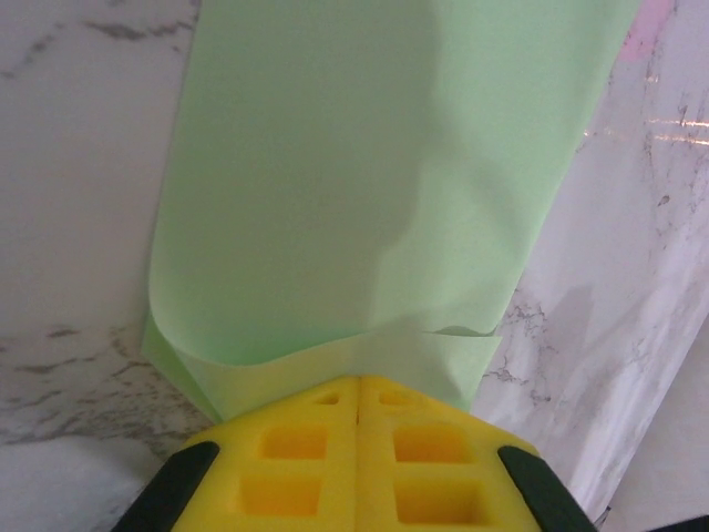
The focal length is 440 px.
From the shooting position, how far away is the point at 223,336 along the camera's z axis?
0.065 meters

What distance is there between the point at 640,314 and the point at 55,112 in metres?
0.298

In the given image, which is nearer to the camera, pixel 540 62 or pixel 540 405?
pixel 540 62

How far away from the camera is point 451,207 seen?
89mm

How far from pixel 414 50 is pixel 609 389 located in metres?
0.285

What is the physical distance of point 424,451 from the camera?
2.80 inches

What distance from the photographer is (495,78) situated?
0.083 meters

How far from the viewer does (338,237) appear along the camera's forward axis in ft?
0.237

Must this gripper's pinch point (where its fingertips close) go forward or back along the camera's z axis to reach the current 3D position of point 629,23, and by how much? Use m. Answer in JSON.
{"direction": "forward", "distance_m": 0.017}

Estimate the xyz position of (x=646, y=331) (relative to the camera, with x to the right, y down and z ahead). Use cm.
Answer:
(19.7, 4.6, 28.9)

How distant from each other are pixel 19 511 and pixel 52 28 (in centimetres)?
5.7

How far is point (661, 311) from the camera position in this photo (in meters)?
0.302

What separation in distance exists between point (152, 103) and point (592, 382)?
25.8cm

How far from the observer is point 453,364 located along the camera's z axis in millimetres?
113

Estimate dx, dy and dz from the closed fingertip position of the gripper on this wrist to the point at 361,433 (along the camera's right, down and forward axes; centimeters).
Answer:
(0.0, -0.4, -2.9)

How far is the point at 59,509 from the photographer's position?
0.189 feet

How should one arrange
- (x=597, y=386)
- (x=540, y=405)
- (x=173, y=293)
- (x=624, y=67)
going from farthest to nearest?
(x=597, y=386) > (x=540, y=405) > (x=624, y=67) > (x=173, y=293)

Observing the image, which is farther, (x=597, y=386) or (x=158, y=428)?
(x=597, y=386)

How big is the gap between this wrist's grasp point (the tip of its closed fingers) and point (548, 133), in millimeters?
77

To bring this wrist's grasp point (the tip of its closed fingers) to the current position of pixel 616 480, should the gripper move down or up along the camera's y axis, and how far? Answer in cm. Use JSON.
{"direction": "down", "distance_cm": 22.9}

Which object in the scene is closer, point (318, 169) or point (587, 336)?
point (318, 169)

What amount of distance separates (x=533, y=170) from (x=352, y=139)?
0.192 feet

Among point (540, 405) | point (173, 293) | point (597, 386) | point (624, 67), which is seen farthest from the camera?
point (597, 386)

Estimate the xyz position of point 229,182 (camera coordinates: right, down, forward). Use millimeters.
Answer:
(-16, -11, 57)

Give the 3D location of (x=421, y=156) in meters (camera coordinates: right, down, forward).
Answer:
(0.012, -0.019, 0.078)

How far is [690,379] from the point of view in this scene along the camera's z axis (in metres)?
0.526

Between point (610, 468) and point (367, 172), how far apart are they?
0.501 m
